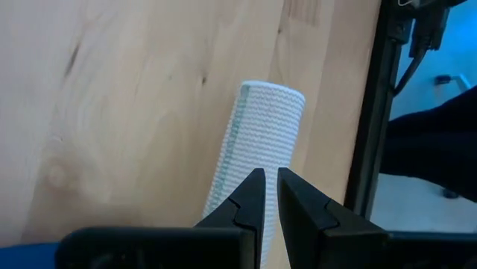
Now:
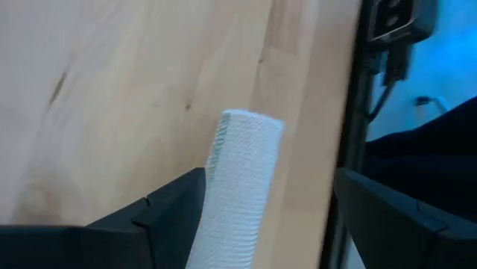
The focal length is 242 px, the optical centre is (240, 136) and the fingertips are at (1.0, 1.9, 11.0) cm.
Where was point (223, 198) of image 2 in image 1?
[244, 171]
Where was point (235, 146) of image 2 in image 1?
[255, 119]
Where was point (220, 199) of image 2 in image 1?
[241, 172]
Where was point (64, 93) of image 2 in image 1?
[79, 65]
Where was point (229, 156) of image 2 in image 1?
[250, 129]
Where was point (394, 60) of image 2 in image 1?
[424, 28]
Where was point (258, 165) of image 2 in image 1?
[280, 137]
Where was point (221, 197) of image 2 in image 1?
[242, 170]
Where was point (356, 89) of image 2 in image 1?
[380, 60]
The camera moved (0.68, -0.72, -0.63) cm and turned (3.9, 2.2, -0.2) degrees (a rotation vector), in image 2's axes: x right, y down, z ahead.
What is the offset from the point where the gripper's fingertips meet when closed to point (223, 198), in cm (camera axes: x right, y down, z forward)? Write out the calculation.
Same point in image 1: (244, 171)
Lens distortion: small, but there's too little parallax to triangulate reliably
Depth ≈ 15.0 cm
Right of the camera = (x - centre x) × depth / focal length = (223 - 240) × 15.0 / 242 = -1.1 cm
Down from the camera = (y - centre y) × depth / focal length = (198 - 136) × 15.0 / 242 = 3.8 cm
From the fingertips = (right, down, depth) - fingertips = (-1.1, 3.8, 15.0) - (1.0, 1.9, 11.0) = (-2.1, 1.9, 4.0) cm
Would the fingertips close on that exact spot? no
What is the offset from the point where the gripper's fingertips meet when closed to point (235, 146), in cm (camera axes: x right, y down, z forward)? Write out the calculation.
Same point in image 1: (255, 119)
Lens distortion: small
Without the rotation = (255, 119) rotated by (-3.9, -2.2, 0.2) degrees = (246, 136)
Parallax in x = 246 - 235 = 11 px
Pixels from centre = 246 - 240 = 6 px
Depth = (focal length × move right - pixels from centre × move ahead) / parallax = (242 × 0.68 - 6 × (-0.63)) / 11 = (164.56 - (-3.78)) / 11 = 168.34 / 11 = 15.3 cm
Right of the camera = (x - centre x) × depth / focal length = (235 - 240) × 15.3 / 242 = -0.3 cm
Down from the camera = (y - centre y) × depth / focal length = (146 - 136) × 15.3 / 242 = 0.6 cm
From the fingertips = (right, down, depth) - fingertips = (-0.3, 0.6, 15.3) - (1.0, 1.9, 11.0) = (-1.3, -1.3, 4.3) cm
Would the fingertips close on that exact spot? no
